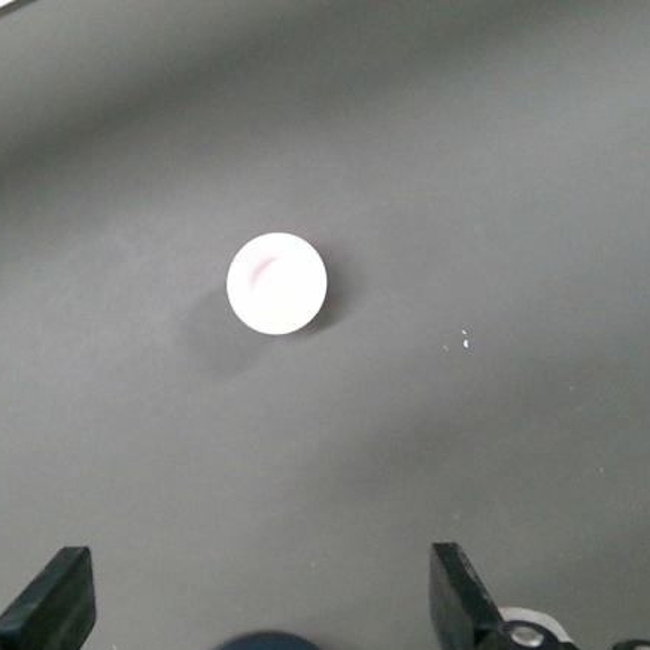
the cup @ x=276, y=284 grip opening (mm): 77
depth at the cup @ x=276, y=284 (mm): 464
